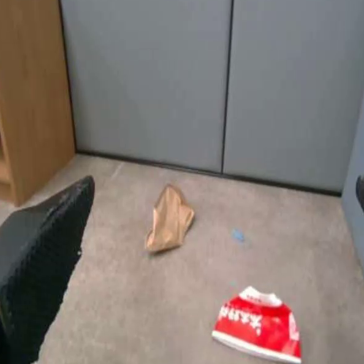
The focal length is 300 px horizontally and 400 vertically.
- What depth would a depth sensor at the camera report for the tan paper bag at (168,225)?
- 83.2 cm.
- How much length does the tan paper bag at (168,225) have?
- 19.1 cm.
